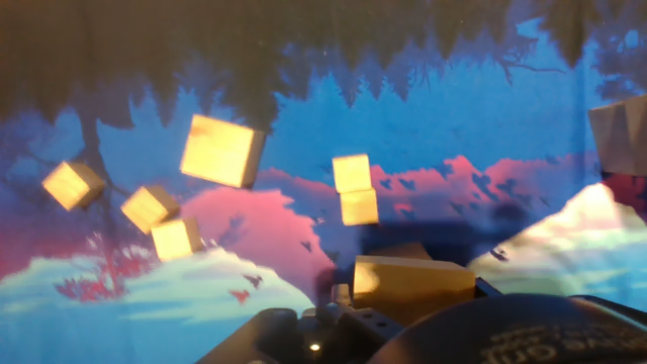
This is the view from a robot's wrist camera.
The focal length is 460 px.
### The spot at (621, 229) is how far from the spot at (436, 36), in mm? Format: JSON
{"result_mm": 241}

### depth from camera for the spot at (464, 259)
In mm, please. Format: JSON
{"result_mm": 423}

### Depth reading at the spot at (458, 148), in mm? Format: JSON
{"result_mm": 413}

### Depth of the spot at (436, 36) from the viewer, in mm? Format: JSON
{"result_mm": 405}

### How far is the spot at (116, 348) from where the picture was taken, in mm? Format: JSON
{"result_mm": 445}

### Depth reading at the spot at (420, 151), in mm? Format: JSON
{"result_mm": 415}

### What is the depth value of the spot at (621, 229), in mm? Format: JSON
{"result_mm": 415}

